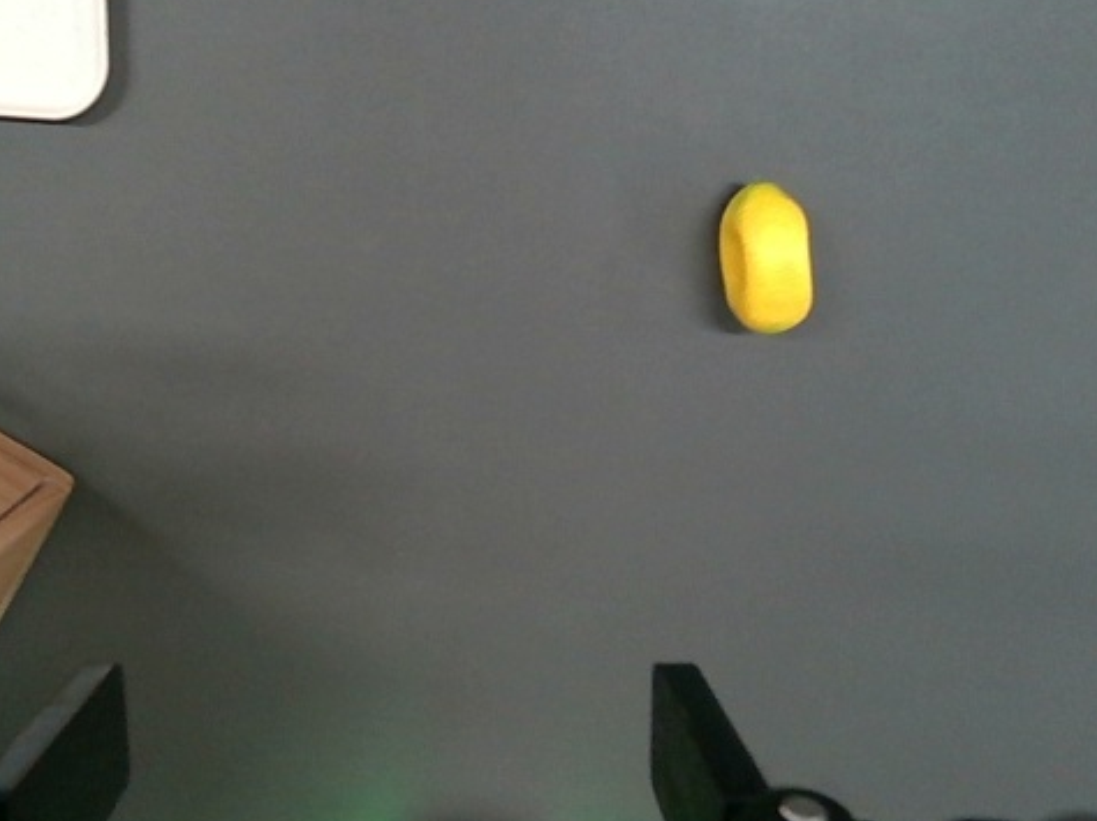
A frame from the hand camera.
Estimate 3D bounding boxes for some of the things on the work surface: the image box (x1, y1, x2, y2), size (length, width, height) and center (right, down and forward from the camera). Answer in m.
yellow toy: [720, 183, 815, 333]; [0.078, 0.041, 0.051]; [0.117, -0.088, 0.519] m

